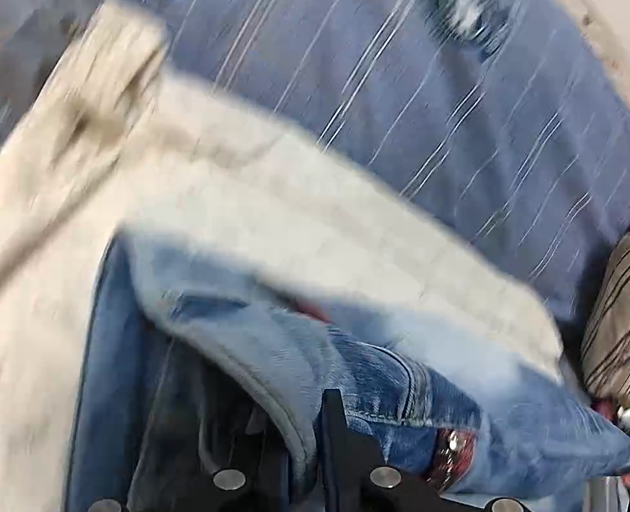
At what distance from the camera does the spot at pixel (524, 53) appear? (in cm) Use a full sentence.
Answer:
Relative to the camera, the spot at pixel (524, 53) sits at a depth of 48 centimetres.
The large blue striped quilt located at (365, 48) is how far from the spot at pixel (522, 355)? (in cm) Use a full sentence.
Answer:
Measured point to point, the spot at pixel (522, 355) and the large blue striped quilt located at (365, 48) are 46 centimetres apart.
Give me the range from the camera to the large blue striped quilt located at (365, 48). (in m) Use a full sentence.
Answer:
The distance from the camera to the large blue striped quilt located at (365, 48) is 0.45 metres.
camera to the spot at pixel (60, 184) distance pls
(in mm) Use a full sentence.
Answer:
The range from the camera to the spot at pixel (60, 184) is 241 millimetres.
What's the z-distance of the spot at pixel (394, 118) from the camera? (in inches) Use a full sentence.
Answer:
The spot at pixel (394, 118) has a depth from the camera of 20 inches.
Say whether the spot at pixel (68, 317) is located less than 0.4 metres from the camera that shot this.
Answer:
Yes.
